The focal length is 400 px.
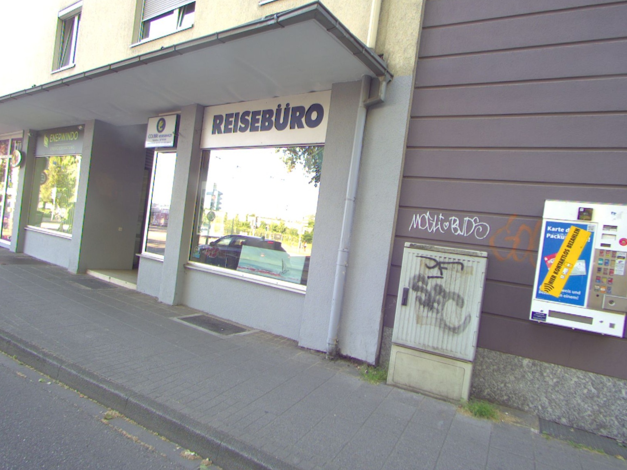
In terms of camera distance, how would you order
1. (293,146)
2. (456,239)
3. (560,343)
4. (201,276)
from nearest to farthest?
(560,343), (456,239), (293,146), (201,276)

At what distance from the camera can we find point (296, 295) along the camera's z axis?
17.1 feet

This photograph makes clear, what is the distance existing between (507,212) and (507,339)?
3.79 feet

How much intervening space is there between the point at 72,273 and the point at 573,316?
886cm

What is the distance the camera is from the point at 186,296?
6.47 m

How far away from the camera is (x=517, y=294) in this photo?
12.6 feet

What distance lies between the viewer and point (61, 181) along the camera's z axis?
10.8 metres

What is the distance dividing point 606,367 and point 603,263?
0.89m

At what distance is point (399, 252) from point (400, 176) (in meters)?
0.78

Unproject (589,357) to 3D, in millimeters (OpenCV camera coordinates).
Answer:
(2405, 1032, 3528)

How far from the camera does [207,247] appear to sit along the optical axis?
23.3ft

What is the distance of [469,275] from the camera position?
3.72 m

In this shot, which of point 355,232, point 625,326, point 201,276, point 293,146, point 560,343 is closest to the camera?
point 625,326

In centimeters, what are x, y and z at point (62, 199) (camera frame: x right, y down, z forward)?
(-674, -92, 1067)

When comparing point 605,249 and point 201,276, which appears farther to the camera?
point 201,276

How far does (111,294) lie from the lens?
6820mm

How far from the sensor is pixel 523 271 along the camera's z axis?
151 inches

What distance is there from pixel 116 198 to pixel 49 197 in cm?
356

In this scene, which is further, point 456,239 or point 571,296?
point 456,239

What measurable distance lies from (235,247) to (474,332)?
279 inches

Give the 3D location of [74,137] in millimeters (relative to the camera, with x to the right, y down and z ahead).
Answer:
(-5516, -2159, 9207)

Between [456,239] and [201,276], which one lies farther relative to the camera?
[201,276]

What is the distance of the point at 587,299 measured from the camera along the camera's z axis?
336 centimetres
